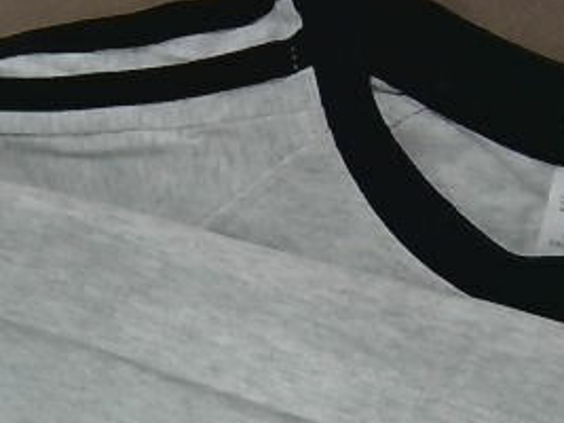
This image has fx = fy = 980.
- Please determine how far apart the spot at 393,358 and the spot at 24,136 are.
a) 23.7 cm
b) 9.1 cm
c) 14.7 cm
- c)
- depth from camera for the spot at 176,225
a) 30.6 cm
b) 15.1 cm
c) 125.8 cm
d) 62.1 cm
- a)
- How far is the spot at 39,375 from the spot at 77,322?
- 2.9 cm.
